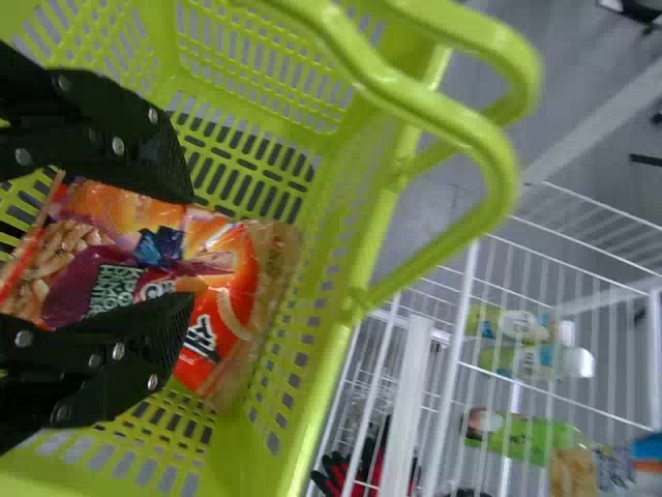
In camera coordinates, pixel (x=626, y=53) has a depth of 180.1cm.
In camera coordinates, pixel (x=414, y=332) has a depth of 73.7cm.
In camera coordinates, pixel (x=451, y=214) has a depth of 132.9cm.
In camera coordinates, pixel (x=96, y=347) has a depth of 12.2cm.
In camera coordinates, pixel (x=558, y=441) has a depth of 51.9cm.
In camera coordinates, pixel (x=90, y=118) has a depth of 12.1cm.
